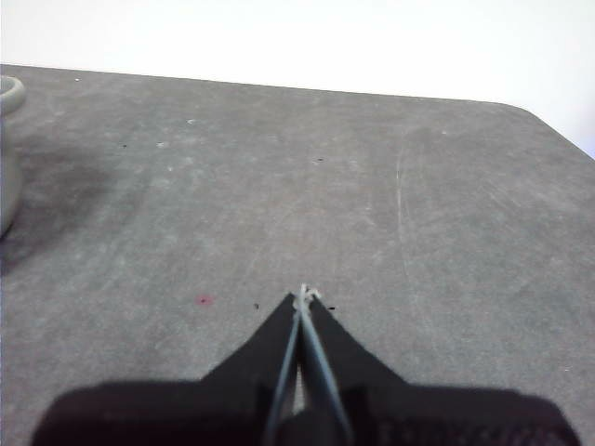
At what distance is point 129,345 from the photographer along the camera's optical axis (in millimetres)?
254

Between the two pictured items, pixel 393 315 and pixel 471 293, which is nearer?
pixel 393 315

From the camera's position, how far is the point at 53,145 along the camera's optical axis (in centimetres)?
46.6

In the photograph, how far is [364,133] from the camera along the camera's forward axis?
0.577 m

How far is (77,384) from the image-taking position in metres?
0.230

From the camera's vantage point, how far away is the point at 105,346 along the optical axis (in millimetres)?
252

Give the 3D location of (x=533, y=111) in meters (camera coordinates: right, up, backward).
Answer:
(0.397, 0.191, -0.733)

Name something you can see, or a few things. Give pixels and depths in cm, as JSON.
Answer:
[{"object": "pot", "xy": [7, 158], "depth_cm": 29.7}]

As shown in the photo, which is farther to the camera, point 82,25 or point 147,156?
point 82,25

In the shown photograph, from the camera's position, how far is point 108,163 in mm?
442

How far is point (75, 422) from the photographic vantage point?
52mm

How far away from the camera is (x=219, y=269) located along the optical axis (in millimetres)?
318

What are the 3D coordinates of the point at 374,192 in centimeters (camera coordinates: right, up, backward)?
(7.2, 3.0, -43.8)

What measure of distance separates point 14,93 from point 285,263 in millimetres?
210

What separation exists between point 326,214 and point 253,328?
15.5 cm

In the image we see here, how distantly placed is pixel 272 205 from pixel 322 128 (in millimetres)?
217

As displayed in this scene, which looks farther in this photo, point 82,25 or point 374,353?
point 82,25

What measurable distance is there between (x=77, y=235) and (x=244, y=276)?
142mm
